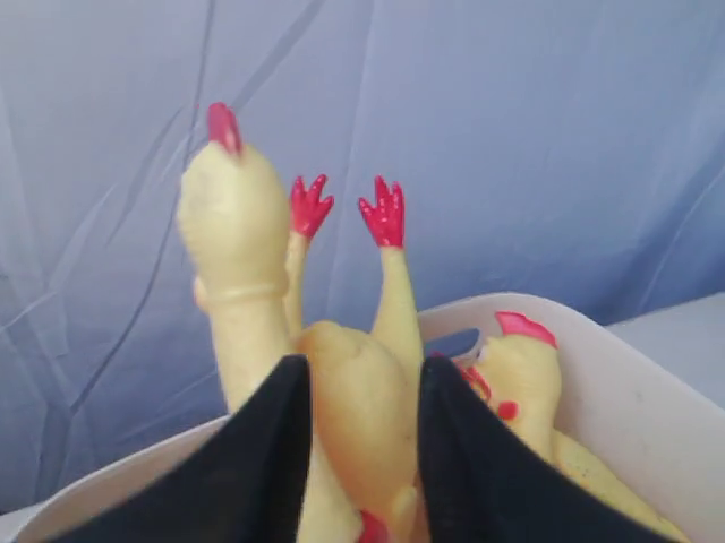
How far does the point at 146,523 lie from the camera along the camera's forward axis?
0.061m

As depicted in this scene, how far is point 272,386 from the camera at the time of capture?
0.100m

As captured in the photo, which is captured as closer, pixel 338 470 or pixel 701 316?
pixel 338 470

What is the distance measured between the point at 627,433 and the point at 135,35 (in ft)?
1.371

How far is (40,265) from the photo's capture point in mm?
430

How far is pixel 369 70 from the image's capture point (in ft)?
1.521

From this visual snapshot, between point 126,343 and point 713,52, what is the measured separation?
0.684m

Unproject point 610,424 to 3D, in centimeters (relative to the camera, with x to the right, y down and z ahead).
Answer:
(17.1, 12.2, 38.6)

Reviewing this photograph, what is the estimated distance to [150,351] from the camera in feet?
1.704

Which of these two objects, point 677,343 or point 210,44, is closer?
point 210,44

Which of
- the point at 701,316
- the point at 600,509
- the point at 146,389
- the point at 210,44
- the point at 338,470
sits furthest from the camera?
the point at 701,316

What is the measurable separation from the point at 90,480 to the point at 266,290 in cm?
12.4

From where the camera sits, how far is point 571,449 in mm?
353

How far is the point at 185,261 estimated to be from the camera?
0.480 m

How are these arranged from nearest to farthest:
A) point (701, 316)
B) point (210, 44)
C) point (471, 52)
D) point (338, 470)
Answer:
point (338, 470), point (210, 44), point (471, 52), point (701, 316)

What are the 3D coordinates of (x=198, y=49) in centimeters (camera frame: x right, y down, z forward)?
(-11.2, -13.7, 39.0)

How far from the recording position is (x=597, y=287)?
2.580 ft

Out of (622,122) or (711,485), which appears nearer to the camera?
(711,485)

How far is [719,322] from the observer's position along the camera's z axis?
71.0 cm

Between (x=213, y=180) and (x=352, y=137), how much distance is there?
32.0cm

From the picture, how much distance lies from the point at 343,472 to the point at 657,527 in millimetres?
238

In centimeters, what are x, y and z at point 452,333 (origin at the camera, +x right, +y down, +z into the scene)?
(6.5, 6.2, 39.7)

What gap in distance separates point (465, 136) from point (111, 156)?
316 mm
